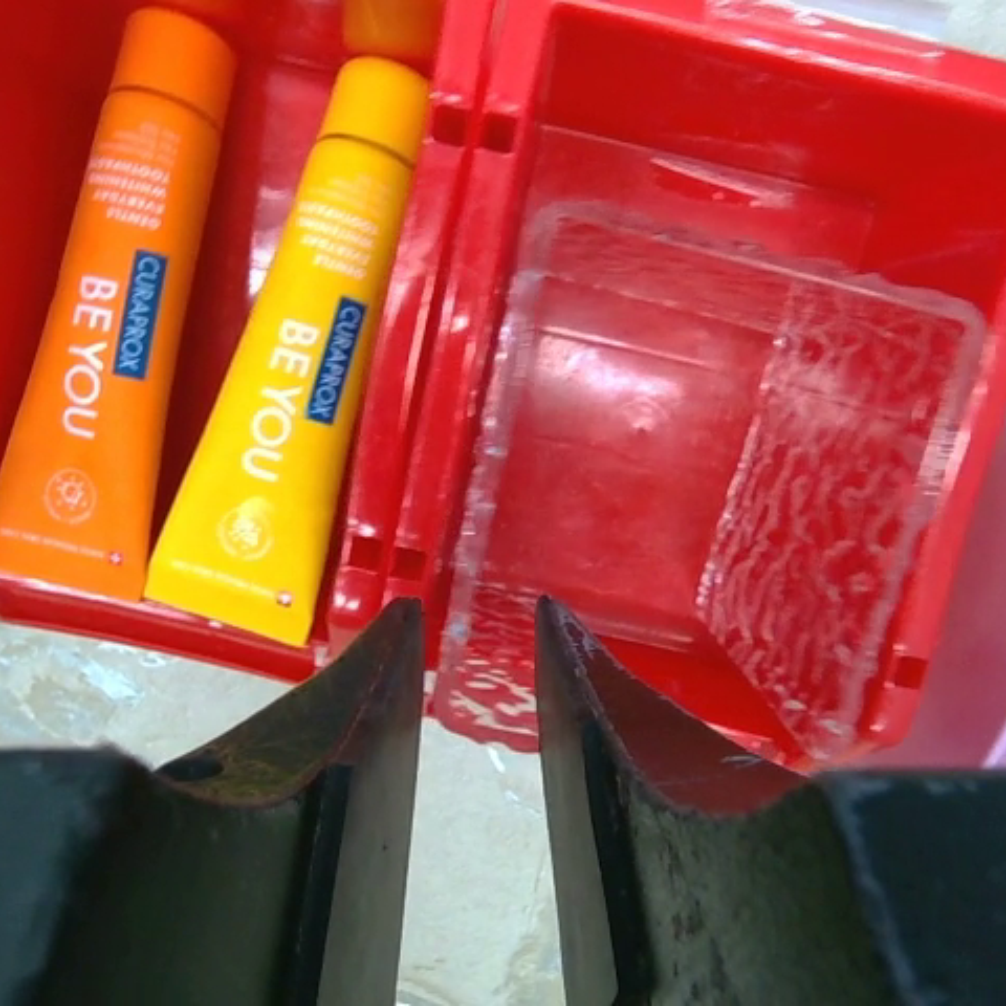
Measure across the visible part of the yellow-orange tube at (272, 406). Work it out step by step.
Actual span ≈ 14.6 cm
Endpoints: (225, 620), (350, 64)
Span in the image = √((350 − 225)² + (620 − 64)²) = 570 px
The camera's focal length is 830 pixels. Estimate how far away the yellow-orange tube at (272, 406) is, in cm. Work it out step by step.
Depth = focal length × actual span / span in the image = 830 × 14.6 / 570 = 21.3 cm
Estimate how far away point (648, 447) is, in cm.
24.7
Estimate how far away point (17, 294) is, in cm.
20.8
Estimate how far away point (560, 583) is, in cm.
25.6
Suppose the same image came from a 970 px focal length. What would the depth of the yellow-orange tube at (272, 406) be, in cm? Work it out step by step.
Depth = focal length × actual span / span in the image = 970 × 14.6 / 570 = 24.8 cm
